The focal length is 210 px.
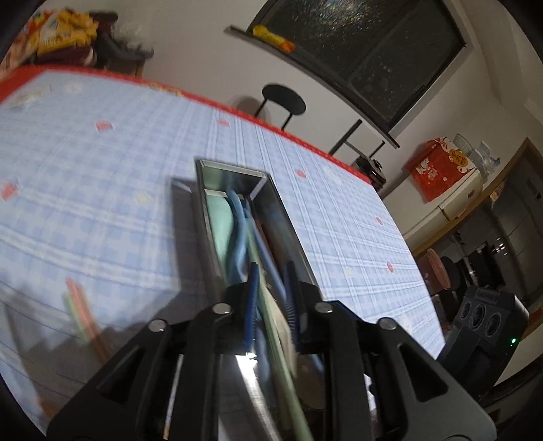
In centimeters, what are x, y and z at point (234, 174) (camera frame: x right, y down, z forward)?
(-4.2, -4.9, 23.0)

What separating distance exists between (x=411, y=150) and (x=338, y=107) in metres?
0.942

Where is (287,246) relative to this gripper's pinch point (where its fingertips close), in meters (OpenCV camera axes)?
(0.016, -0.006, 0.083)

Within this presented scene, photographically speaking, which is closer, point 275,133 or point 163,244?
point 163,244

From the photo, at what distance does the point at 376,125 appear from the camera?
1329mm

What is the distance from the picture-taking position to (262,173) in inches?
9.77

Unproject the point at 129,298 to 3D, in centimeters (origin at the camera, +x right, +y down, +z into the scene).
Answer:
(-10.8, 6.0, 12.2)

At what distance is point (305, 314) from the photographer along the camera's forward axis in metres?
0.078

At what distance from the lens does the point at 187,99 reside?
36.0 centimetres

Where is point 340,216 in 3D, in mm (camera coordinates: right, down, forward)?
(131, -2, 386)

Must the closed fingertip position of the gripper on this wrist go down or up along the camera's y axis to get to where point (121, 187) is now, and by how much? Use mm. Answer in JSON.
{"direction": "up", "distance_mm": 65}

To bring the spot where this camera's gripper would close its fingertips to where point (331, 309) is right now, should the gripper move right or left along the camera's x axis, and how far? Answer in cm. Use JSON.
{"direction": "right", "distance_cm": 2.5}

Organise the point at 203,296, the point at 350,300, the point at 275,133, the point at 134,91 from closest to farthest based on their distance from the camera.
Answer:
the point at 203,296, the point at 350,300, the point at 134,91, the point at 275,133

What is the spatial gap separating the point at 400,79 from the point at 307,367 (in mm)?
1858

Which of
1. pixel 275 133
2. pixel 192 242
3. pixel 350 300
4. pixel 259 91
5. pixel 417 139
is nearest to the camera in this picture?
pixel 192 242

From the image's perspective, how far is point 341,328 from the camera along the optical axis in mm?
66

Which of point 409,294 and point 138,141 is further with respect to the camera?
point 409,294

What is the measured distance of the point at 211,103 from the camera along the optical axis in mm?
403

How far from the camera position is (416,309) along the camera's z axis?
0.346m

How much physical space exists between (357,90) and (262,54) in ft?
2.502

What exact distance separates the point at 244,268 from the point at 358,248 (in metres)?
0.250

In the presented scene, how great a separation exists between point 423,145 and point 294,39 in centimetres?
148.7

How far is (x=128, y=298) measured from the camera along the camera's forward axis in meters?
0.122

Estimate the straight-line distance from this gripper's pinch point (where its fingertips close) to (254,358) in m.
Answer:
0.083

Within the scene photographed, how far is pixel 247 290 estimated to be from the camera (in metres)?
0.093

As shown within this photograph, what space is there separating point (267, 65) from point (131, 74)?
2.403ft

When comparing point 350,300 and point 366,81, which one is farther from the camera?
point 366,81
